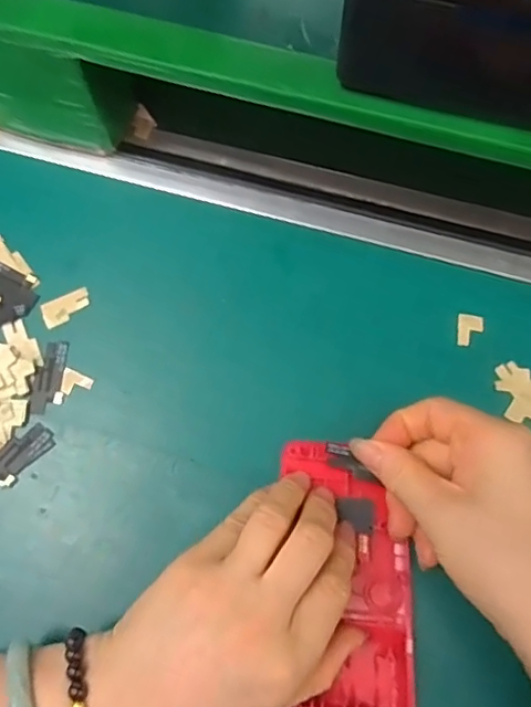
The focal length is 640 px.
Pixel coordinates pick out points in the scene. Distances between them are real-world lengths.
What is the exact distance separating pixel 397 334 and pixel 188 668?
0.627 ft

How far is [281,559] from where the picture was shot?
0.276 meters

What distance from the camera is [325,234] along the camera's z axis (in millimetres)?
365

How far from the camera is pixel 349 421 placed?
1.125 ft

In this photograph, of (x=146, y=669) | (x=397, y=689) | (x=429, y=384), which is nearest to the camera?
(x=146, y=669)

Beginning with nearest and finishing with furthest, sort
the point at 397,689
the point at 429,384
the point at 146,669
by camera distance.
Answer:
the point at 146,669, the point at 397,689, the point at 429,384

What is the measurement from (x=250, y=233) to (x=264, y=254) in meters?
0.015

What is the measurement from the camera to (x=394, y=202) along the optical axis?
0.375m

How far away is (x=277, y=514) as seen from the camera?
28.7 cm

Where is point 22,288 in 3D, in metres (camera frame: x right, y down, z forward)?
(-0.138, -0.038, 0.357)

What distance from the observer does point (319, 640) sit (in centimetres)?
27.2

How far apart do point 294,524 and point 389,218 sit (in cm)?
18.6

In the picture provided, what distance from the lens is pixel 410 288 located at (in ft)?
1.181

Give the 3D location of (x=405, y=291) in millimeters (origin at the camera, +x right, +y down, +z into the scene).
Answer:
(78, -36, 360)

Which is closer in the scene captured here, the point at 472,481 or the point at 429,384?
the point at 472,481

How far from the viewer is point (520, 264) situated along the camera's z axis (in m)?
0.362

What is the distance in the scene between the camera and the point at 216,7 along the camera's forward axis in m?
0.326

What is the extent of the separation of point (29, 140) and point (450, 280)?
0.265 metres

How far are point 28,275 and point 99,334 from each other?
0.183 ft

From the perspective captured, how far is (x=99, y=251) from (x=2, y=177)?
82 millimetres

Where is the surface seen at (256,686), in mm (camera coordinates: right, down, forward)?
(-4, 125, 257)

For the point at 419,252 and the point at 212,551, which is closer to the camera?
the point at 212,551

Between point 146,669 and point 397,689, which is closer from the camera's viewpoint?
point 146,669
